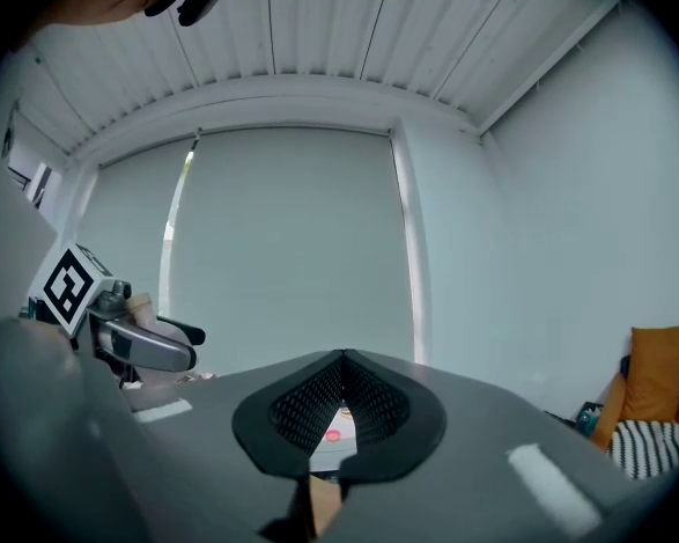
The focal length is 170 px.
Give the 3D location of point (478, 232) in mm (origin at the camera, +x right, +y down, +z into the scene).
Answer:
(1012, -279, 1046)

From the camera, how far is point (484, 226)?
1065 millimetres

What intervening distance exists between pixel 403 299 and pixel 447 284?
28.7 cm

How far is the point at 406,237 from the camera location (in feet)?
3.754

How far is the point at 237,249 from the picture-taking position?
1.014 meters

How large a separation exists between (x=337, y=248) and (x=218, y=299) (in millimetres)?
819

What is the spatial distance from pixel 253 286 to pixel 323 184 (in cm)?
82.2

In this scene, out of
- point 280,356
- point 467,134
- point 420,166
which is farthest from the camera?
point 467,134

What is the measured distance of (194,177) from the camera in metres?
1.041

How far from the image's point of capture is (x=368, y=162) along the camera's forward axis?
3.975 feet

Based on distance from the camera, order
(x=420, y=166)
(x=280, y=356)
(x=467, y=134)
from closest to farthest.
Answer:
(x=280, y=356) < (x=420, y=166) < (x=467, y=134)

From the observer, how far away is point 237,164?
1.090 metres

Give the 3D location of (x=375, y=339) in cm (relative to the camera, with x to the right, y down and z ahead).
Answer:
(21.6, 41.7, 101.3)

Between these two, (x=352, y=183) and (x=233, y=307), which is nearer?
(x=233, y=307)

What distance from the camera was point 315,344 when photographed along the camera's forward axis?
3.219 ft

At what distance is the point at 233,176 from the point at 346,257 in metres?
1.034

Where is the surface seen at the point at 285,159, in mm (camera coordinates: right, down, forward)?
(-413, -840, 1136)

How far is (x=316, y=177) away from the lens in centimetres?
114.0

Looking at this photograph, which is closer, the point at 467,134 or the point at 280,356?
the point at 280,356

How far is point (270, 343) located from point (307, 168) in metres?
1.204

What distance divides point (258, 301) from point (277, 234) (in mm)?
429

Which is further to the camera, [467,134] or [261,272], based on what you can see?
[467,134]

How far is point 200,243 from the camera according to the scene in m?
0.989
